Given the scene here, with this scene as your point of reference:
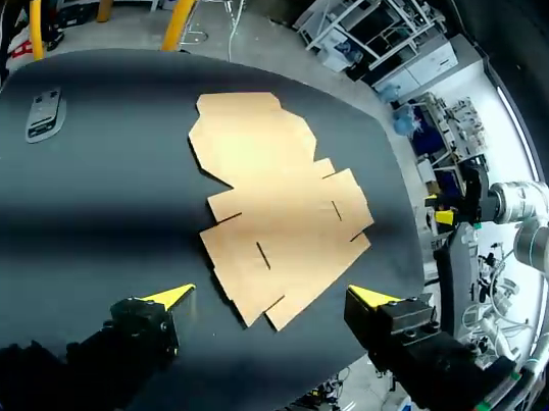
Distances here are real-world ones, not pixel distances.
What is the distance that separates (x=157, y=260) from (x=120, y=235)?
0.056 meters

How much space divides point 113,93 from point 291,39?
2.938 metres

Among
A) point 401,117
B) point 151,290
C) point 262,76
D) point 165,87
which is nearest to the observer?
point 151,290

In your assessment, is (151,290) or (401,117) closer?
(151,290)

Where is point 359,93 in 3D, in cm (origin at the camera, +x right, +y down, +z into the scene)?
(129.1, -171.1, 277.3)

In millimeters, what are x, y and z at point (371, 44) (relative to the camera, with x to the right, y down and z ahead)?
(1487, -2475, 2353)

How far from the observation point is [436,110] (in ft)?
10.097

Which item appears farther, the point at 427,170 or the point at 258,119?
the point at 427,170

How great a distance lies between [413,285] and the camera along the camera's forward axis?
55.1cm

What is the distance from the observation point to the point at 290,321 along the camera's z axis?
29.5 cm

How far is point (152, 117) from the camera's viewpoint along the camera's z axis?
27.2 cm

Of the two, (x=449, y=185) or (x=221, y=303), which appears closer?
(x=221, y=303)

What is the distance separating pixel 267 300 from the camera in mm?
286

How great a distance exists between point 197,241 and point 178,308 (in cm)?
19.2

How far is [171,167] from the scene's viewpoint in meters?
0.270

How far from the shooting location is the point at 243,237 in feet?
0.971

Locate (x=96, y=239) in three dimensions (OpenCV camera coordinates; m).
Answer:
(-0.211, 0.038, 0.189)

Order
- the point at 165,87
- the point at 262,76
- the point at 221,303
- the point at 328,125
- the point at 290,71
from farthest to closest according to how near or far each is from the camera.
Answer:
the point at 290,71
the point at 328,125
the point at 262,76
the point at 165,87
the point at 221,303

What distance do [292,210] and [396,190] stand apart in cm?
46.5

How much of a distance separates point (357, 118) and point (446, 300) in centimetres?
121.2

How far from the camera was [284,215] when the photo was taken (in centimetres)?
34.6

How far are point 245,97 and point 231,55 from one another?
1622 mm

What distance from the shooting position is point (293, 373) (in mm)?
268
